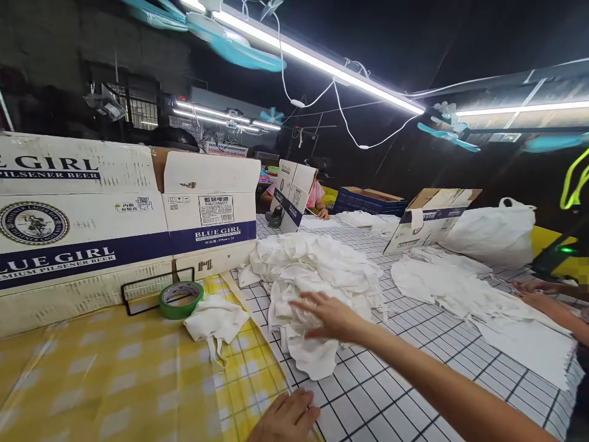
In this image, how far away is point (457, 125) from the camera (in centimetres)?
111.6

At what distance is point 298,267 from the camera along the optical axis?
55.8cm

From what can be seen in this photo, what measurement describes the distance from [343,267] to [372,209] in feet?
6.546

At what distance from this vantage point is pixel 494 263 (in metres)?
1.230

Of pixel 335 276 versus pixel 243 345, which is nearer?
pixel 243 345

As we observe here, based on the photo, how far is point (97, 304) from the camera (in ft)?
1.381

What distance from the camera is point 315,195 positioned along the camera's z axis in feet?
5.502

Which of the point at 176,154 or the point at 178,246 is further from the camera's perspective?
the point at 178,246

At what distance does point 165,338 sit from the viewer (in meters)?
0.396

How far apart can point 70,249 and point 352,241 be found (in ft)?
3.549

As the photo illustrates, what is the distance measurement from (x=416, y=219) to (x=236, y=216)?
811 millimetres

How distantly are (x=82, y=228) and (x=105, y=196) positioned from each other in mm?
88

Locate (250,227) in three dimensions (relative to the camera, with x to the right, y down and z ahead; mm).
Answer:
(-138, 25, 597)

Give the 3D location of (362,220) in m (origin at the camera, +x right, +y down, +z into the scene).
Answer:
(0.528, -0.003, 1.546)

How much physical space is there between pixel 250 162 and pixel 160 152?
0.662 ft

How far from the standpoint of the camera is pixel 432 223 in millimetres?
1105

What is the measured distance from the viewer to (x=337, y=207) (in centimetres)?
275.6

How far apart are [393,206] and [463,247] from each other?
3.670 feet

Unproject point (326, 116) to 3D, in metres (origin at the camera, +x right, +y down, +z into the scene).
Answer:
(0.597, -2.632, 3.598)

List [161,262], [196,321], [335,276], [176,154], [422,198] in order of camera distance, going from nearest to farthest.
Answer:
[176,154] < [196,321] < [161,262] < [335,276] < [422,198]

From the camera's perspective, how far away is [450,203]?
3.476 ft

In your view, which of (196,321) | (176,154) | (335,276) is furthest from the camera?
(335,276)

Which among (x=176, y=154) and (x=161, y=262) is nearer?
(x=176, y=154)
